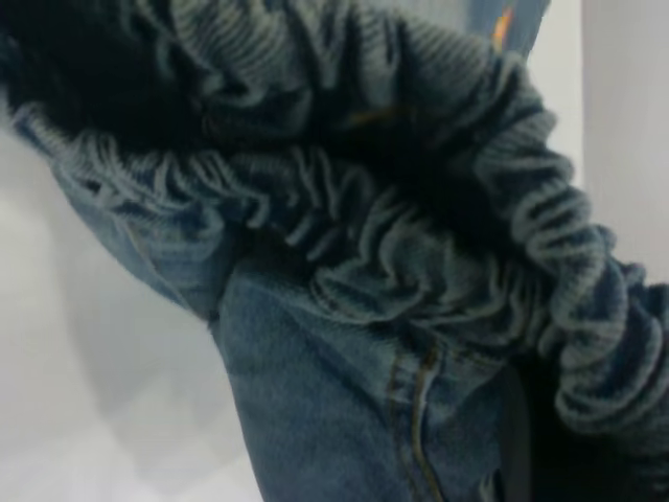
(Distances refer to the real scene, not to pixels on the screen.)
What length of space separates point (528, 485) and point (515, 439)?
0.028 m

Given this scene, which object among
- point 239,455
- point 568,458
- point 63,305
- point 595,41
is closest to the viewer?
point 568,458

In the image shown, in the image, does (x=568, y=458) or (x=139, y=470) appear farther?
(x=139, y=470)

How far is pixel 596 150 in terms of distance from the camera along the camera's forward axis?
733 mm

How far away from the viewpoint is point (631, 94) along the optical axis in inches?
25.16

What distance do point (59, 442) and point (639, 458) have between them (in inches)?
10.28

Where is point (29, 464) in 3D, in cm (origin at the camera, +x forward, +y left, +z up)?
(28.2, 13.6, -9.0)

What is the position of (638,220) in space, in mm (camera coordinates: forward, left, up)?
(807, -370, 48)

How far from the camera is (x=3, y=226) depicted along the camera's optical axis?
228 millimetres

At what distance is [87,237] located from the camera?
0.255 m

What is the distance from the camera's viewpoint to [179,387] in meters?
0.336

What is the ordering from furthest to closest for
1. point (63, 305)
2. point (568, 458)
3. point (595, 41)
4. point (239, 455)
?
1. point (595, 41)
2. point (239, 455)
3. point (63, 305)
4. point (568, 458)

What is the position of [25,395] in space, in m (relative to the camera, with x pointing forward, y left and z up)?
(0.265, 0.129, -0.056)

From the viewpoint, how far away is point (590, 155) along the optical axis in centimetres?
74.4

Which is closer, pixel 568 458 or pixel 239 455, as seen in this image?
pixel 568 458

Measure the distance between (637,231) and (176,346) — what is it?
68.9cm

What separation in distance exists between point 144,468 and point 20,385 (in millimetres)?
105

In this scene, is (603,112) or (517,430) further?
(603,112)

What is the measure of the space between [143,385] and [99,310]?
0.189ft

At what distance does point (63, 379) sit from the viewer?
277mm

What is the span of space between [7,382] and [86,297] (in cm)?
4.3

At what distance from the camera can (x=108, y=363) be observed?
292 millimetres

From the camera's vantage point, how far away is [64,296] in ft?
0.852
